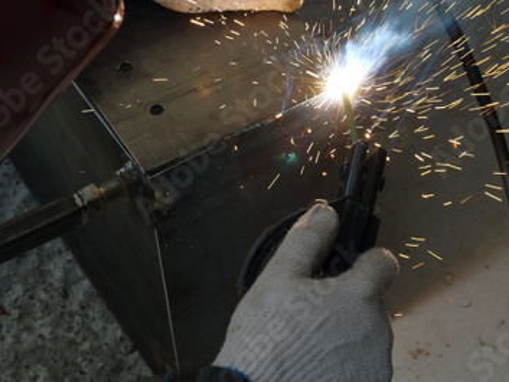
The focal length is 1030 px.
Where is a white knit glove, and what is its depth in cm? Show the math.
Position in the image: (313, 313)
Opposite edges: (241, 372), (388, 251)
Span in pixels = √((388 - 241)² + (372 - 251)²) = 190 px
True span ≈ 16.4 cm
Distance = focal length · true span / span in pixels = 1030 · 16.4 / 190 = 88.9 cm
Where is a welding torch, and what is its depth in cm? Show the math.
Position in the image: (348, 212)
Opposite edges: (241, 293), (387, 156)
Span in pixels = √((387 - 241)² + (293 - 156)²) = 200 px
True span ≈ 17.7 cm
Distance = focal length · true span / span in pixels = 1030 · 17.7 / 200 = 91.2 cm
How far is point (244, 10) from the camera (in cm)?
106.7
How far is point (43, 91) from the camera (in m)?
0.754
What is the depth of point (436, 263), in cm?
124.0
